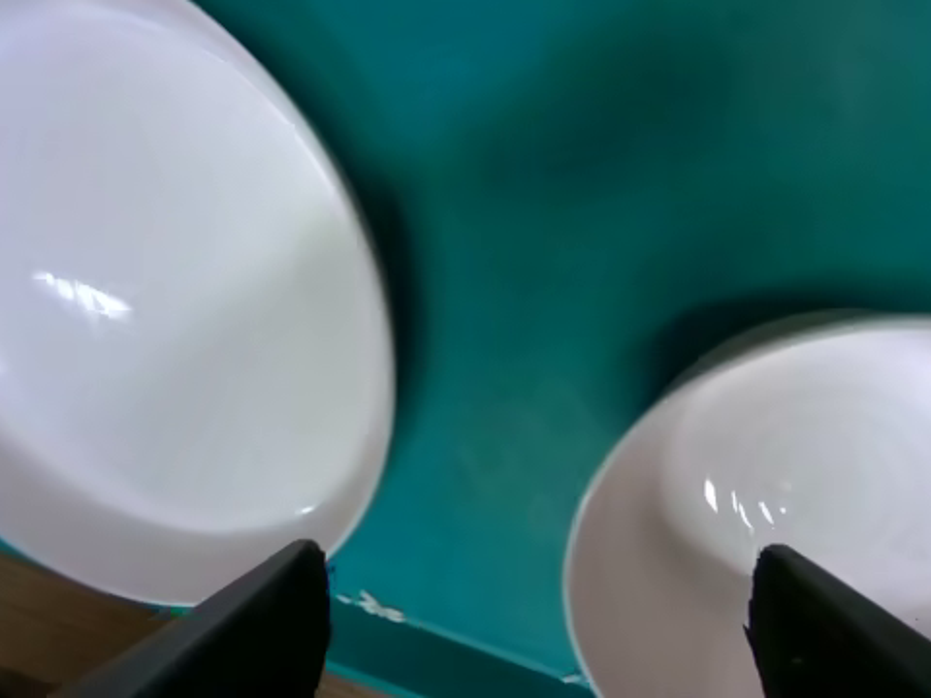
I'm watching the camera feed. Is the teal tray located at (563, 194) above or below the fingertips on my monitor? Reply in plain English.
The teal tray located at (563, 194) appears above the fingertips in the frame.

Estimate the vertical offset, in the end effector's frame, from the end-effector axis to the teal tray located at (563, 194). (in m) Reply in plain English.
In the end effector frame, the vertical misalignment between the approach axis and the teal tray located at (563, 194) is 0.041 metres up.

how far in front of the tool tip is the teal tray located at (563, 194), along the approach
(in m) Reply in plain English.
Measured along the approach axis, the fingertips are short of the teal tray located at (563, 194) by 0.081 metres.

